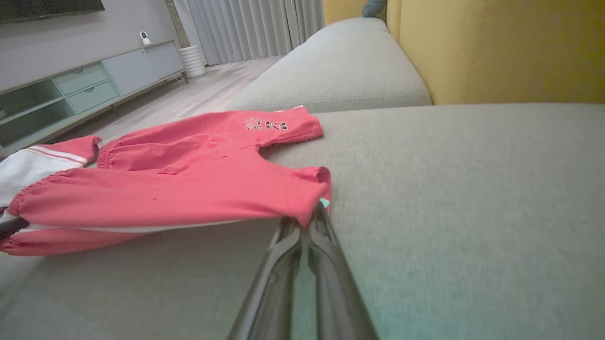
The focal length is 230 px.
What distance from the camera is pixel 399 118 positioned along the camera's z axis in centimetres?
31.8

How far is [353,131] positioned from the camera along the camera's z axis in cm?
30.4

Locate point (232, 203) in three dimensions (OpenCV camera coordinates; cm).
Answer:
(-4.8, 1.0, 16.1)

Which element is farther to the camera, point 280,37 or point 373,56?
point 280,37

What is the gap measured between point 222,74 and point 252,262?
341.9 cm

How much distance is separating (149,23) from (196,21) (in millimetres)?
935

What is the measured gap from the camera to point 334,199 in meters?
0.208

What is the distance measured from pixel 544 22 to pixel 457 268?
47.1 cm

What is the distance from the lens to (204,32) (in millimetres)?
3527

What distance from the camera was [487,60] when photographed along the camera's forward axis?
15.82 inches

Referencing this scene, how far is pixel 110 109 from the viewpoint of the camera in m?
2.328

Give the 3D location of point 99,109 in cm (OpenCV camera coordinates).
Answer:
(-172.9, -68.4, 192.3)

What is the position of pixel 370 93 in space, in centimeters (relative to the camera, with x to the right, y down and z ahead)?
(16.0, -22.5, 54.5)

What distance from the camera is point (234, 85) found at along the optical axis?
2387 mm

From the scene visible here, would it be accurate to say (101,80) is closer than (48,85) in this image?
No

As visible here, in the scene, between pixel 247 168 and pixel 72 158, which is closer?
pixel 247 168

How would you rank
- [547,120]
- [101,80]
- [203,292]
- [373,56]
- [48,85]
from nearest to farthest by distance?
[203,292] → [547,120] → [373,56] → [48,85] → [101,80]

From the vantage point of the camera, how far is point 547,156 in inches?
8.22

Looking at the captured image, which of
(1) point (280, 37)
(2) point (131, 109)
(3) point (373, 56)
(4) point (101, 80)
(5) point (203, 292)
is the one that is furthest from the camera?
(1) point (280, 37)

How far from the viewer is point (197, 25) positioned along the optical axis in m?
3.487

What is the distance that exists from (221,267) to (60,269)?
0.170 meters

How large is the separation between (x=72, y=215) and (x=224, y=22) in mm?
4187

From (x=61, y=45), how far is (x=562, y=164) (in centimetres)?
313.4
